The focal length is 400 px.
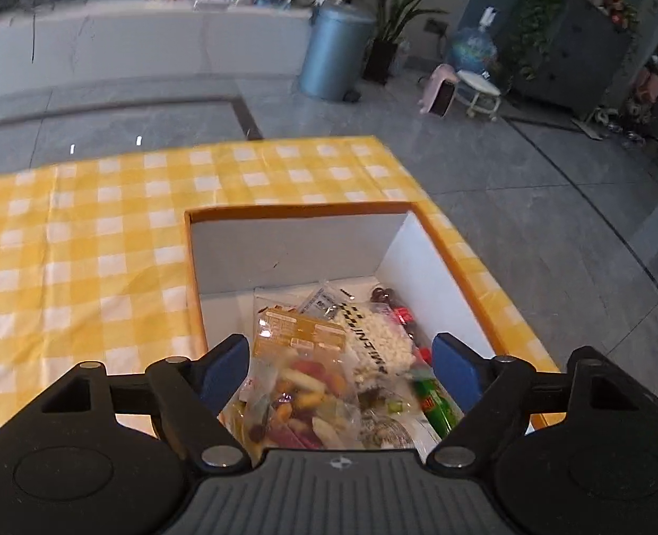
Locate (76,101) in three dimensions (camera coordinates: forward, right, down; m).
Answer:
(1.163, -0.952, -0.603)

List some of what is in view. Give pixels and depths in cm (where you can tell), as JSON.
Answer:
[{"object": "box", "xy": [436, 258], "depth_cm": 35.1}, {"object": "fruit bag", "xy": [299, 383]}, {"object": "green packet", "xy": [436, 402], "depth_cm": 32.2}]

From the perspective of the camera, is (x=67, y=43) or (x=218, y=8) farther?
(x=218, y=8)

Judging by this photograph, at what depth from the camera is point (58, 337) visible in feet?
0.966

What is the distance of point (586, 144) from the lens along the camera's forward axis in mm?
2423

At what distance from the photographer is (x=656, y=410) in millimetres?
60

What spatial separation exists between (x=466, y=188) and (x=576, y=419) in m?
1.470

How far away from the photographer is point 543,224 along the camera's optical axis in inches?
56.33

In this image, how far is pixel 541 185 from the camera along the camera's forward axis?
1.652m

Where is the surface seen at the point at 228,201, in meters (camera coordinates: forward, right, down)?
(0.460, -0.120, -0.078)

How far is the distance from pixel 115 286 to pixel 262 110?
48.35 inches

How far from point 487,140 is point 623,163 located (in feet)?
5.871

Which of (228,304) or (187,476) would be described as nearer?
(187,476)

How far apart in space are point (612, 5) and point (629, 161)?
4.493ft

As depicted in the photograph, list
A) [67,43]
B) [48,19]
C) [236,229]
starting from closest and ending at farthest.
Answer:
1. [236,229]
2. [48,19]
3. [67,43]

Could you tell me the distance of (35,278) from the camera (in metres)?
0.320

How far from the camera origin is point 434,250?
353 mm

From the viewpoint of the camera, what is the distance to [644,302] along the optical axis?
1.318m
